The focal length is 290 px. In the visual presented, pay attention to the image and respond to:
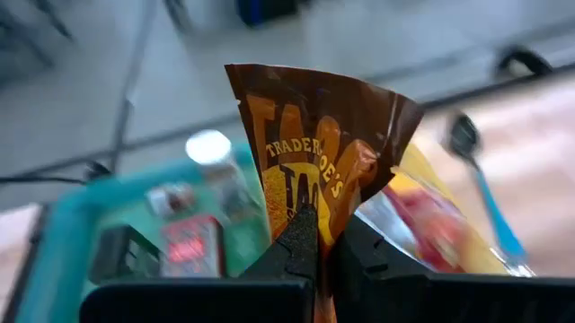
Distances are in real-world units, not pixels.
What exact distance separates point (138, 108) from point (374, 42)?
1.761 metres

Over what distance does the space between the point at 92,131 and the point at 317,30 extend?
1813 mm

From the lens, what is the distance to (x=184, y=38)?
2.521 metres

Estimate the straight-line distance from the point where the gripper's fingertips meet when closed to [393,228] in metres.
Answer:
0.154

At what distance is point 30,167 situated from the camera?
5.696 feet

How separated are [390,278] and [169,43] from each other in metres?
2.871

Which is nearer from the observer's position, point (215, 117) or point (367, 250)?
point (367, 250)

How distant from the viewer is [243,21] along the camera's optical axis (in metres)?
2.504

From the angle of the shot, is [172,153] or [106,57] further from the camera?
[106,57]

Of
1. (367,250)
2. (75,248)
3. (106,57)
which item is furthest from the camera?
(106,57)

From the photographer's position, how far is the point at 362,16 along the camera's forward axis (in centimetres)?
246.2

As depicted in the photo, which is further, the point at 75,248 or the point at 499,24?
the point at 499,24

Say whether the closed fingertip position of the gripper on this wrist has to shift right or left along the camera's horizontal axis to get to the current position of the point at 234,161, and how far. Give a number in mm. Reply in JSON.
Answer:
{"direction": "left", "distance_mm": 74}

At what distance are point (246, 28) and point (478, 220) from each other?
2.559 m

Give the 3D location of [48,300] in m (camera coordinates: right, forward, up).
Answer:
(-0.258, 0.307, -0.145)

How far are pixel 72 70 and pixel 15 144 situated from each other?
83.1 cm

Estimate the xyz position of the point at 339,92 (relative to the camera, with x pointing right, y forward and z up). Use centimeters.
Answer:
(1.5, 8.8, 2.2)

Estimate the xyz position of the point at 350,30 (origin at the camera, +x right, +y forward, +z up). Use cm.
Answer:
(48.9, 233.3, 107.3)

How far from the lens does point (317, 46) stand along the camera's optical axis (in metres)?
2.230

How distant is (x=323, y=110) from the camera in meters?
0.092

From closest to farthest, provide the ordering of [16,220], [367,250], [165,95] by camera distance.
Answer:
[367,250] < [16,220] < [165,95]

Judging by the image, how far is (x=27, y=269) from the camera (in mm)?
373

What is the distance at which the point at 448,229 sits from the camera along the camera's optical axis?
22.4cm

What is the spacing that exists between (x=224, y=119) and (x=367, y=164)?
69.61 inches

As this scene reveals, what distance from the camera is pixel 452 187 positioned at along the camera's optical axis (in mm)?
370

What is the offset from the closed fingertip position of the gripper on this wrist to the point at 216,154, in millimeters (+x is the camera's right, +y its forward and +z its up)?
(-91, 207, 29)

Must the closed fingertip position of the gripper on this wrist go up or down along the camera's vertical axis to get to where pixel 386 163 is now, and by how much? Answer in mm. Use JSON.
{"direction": "up", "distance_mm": 19}
